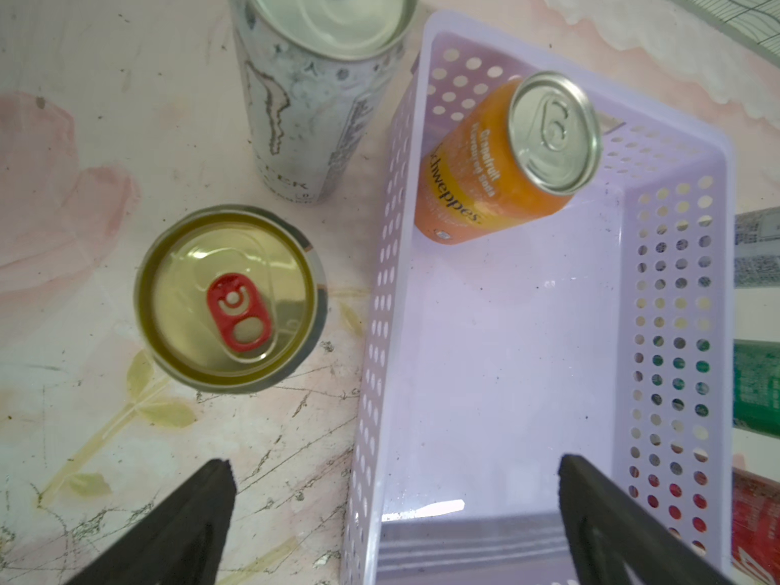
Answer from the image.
[INFO] the gold-topped can at (231,284) horizontal side vs hand: left
[INFO] distance, fingertips to the basket at (548,341) (cm): 23.4
[INFO] fingers-to-silver-white can at (318,40) vertical offset, gripper frame (cm; use signs: + is down): -10.2
[INFO] finger alignment to the orange can at (507,169) (cm; positive means left and down): (-5.1, -6.2)
